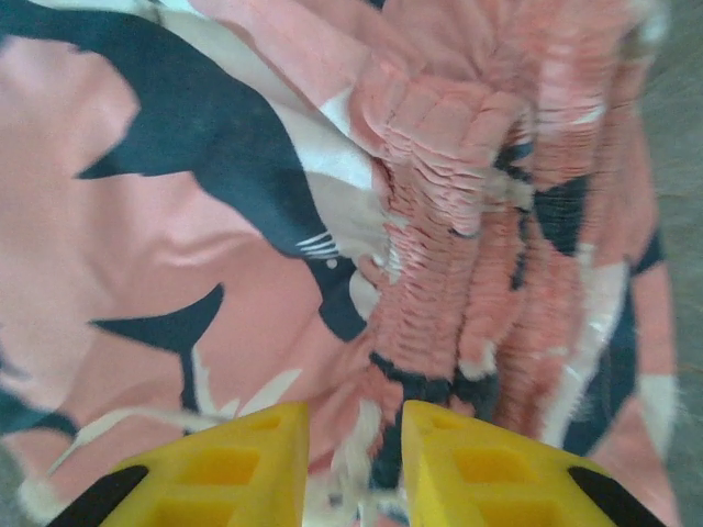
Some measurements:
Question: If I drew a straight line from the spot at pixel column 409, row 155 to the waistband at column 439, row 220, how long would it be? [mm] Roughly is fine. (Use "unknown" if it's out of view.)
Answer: 19 millimetres

